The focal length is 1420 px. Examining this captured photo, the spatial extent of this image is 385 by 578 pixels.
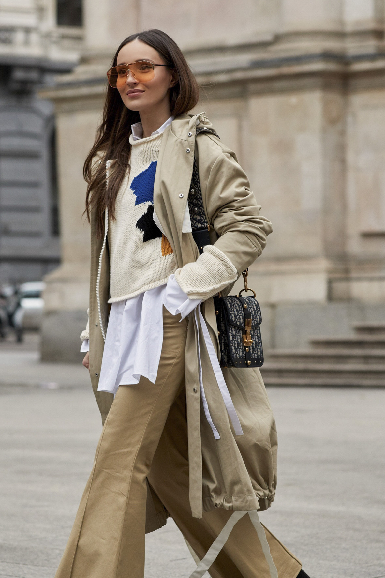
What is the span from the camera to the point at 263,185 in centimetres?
1671

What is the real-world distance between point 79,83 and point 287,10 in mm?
3266

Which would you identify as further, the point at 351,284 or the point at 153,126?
the point at 351,284

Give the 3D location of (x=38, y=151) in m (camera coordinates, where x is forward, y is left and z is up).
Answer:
(37.05, 4.01, 3.58)

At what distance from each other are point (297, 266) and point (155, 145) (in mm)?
12087

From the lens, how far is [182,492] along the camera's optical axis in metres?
4.21

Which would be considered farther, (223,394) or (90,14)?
(90,14)

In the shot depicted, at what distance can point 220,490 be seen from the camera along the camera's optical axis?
407cm

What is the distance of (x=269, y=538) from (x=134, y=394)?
62cm

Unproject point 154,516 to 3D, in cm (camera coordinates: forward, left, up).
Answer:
(428, 11, -68)

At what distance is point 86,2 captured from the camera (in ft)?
61.8

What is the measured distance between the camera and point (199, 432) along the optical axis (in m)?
4.02

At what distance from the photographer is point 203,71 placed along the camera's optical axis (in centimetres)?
1760

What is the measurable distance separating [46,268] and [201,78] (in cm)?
1987

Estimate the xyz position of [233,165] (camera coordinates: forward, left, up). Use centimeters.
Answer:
(422, -12, 37)

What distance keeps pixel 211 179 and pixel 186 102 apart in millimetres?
307

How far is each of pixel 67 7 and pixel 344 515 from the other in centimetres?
3280

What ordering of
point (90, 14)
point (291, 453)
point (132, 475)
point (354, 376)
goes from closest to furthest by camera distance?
point (132, 475)
point (291, 453)
point (354, 376)
point (90, 14)

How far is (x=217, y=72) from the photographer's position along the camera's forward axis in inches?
684

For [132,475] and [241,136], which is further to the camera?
[241,136]

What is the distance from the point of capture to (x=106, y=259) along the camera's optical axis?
4346 mm

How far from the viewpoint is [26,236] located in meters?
37.0

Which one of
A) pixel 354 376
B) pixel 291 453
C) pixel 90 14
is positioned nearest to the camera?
pixel 291 453
